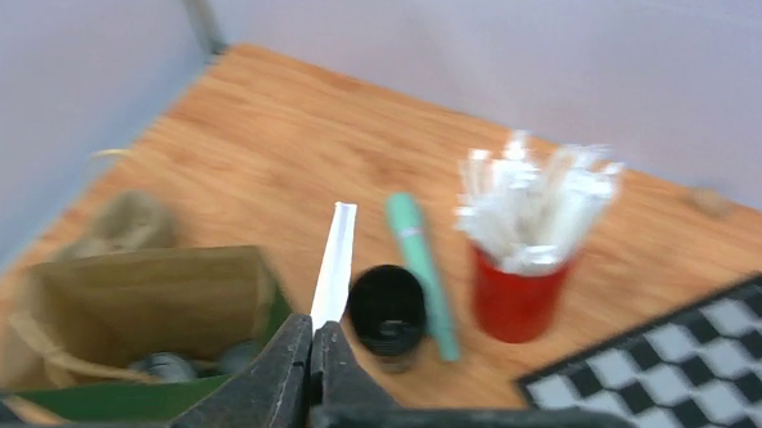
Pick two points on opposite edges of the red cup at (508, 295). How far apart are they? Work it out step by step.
Physical span ≈ 8.6 cm
Edge pixels: (473, 290), (557, 304)
Span in the image = √((557 - 473)² + (304 - 290)²) = 85 px
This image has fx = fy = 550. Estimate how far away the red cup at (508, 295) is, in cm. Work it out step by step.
Depth = focal length · physical span / span in the image = 550 · 8.6 / 85 = 55.6 cm
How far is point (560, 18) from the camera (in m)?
0.637
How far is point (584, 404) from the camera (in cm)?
57.4
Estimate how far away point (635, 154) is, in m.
0.727
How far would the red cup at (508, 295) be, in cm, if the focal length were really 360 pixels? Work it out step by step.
Depth = focal length · physical span / span in the image = 360 · 8.6 / 85 = 36.4 cm
